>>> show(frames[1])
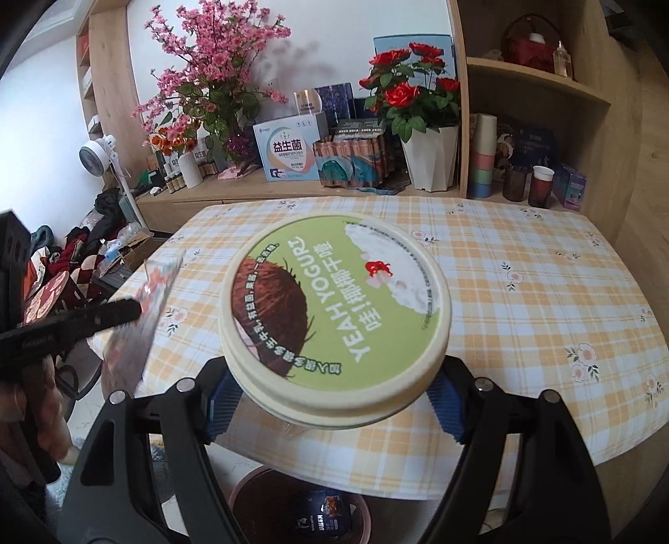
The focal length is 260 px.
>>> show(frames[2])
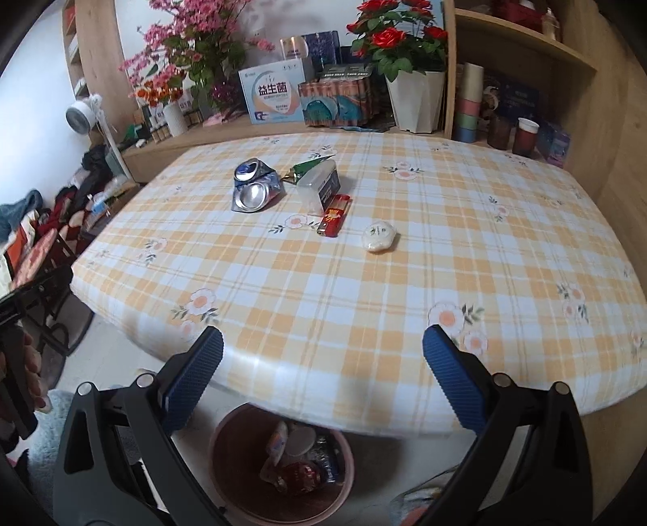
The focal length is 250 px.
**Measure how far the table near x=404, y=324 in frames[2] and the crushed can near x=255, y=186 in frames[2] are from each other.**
29.4 cm

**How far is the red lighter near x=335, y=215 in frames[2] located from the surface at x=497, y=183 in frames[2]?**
31.9 cm

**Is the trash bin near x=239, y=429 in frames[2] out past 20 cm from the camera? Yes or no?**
yes

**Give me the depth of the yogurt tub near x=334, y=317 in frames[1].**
7.7 cm

